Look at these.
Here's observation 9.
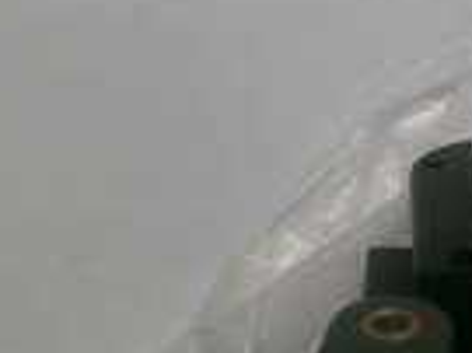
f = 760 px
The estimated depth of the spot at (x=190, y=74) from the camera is 128 mm.
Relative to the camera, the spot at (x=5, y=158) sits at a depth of 120 mm.
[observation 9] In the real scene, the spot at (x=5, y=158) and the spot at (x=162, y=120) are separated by 23 mm, point to point.
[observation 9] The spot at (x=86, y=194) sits 118 mm from the camera.
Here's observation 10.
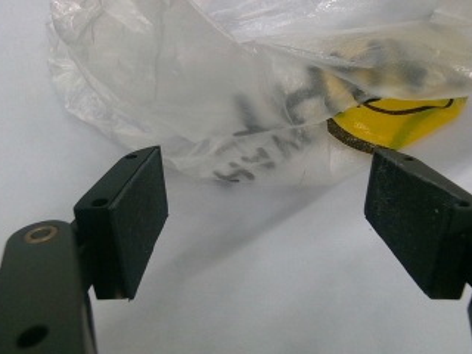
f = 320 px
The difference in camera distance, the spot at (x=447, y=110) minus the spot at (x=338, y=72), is 66 mm.
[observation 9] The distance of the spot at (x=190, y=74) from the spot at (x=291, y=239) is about 36 mm.
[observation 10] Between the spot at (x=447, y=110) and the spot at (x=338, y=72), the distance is 109 mm.
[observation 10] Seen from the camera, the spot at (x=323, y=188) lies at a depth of 152 mm.
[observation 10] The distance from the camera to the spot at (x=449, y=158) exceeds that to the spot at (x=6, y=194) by 23 mm.
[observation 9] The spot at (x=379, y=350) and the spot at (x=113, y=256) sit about 54 mm from each other.
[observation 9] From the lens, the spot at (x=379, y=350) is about 69 mm away.
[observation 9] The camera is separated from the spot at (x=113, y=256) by 114 mm.
